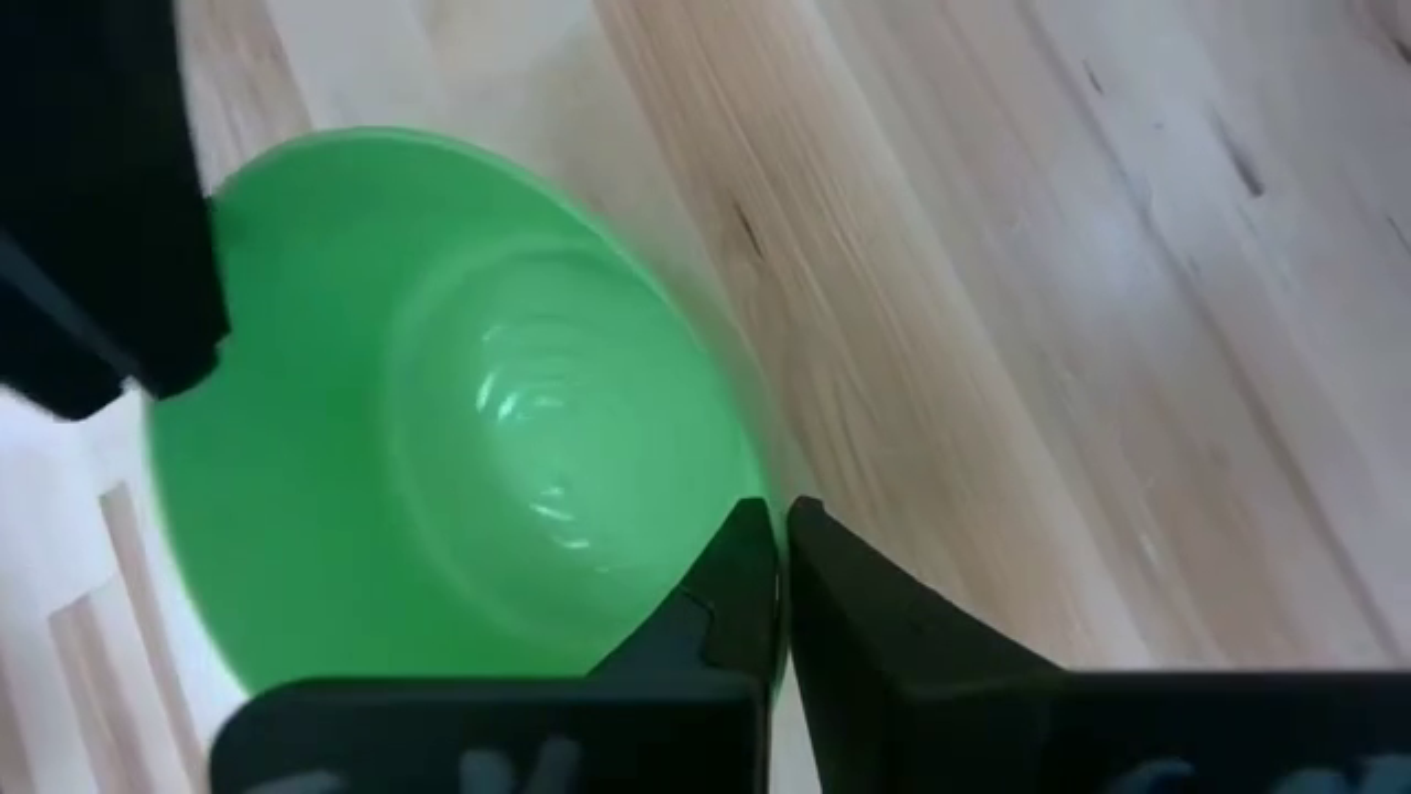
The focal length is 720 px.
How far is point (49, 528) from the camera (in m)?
0.239
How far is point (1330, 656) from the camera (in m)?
0.121
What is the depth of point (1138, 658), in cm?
13.1
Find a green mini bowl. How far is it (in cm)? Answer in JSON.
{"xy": [457, 464], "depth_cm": 16.2}
